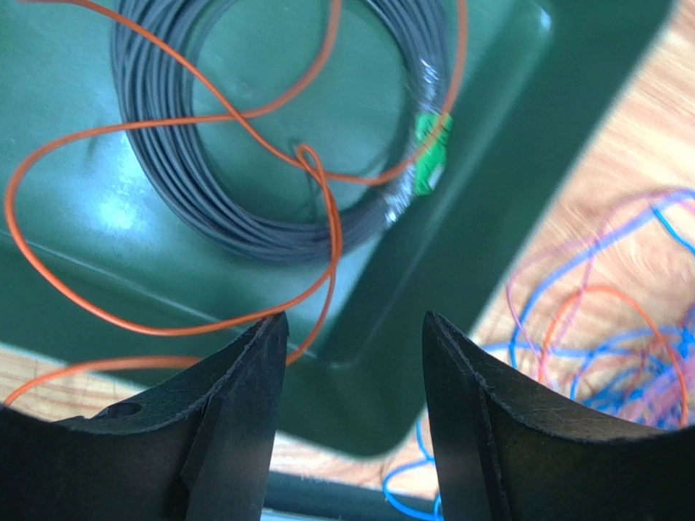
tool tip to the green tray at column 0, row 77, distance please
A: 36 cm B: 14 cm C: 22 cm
B
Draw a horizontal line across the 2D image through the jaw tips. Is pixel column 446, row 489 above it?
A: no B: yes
A
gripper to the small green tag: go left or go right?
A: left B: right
B
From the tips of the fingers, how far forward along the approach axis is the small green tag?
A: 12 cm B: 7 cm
B
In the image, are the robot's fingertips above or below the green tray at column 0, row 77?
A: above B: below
B
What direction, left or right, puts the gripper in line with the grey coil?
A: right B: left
B
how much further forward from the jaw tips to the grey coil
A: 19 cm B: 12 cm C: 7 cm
C
